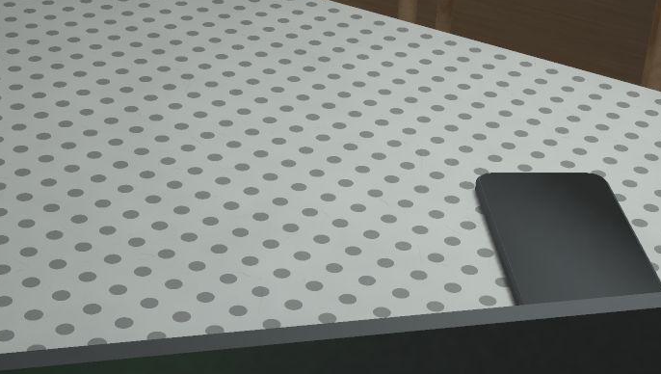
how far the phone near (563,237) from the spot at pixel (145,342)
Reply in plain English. Measured point to point, the phone near (563,237) and the spot at pixel (145,342) are 13.0 inches apart.
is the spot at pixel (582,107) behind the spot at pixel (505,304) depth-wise yep
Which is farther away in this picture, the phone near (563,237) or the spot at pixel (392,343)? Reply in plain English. Out of the phone near (563,237) and the spot at pixel (392,343), the one further from the camera is the phone near (563,237).
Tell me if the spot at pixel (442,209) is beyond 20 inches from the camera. yep
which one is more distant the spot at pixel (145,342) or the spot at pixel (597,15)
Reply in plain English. Of the two, the spot at pixel (145,342) and the spot at pixel (597,15), the farther is the spot at pixel (597,15).
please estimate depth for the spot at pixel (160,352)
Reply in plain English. In this image, the depth of the spot at pixel (160,352) is roughly 15.7 inches.
